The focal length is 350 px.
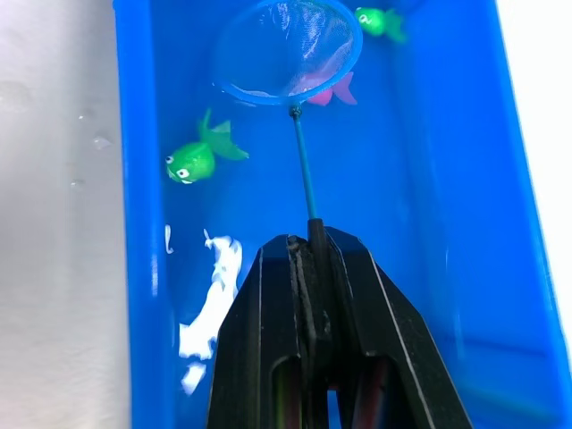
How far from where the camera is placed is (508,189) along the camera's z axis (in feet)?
0.54

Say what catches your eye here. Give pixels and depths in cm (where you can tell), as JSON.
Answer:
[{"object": "green fish", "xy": [198, 160], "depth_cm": 15.6}, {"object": "tub", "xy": [144, 269], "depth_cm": 10.7}, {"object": "pink fish", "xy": [343, 89]}, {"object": "net", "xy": [288, 53]}]

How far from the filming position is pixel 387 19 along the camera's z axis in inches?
8.23

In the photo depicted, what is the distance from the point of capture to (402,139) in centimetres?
20.8

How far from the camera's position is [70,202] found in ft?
0.51

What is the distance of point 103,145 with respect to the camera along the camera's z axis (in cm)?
16.4

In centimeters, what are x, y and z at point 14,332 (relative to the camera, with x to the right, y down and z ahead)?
(-10.9, 4.8, 13.9)

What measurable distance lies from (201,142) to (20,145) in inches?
3.11

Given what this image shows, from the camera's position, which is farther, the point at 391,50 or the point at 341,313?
the point at 391,50

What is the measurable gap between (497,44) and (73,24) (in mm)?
206

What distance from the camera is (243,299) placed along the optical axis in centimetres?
6.5

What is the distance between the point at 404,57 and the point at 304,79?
0.08m

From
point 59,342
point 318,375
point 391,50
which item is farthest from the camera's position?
point 391,50

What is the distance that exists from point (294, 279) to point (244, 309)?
12mm

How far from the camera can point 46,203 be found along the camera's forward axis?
0.15m

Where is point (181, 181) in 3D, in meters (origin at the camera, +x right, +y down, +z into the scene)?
(-0.047, -0.014, 0.159)

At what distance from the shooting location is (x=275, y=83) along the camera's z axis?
0.547 feet

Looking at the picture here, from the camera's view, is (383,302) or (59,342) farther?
(59,342)
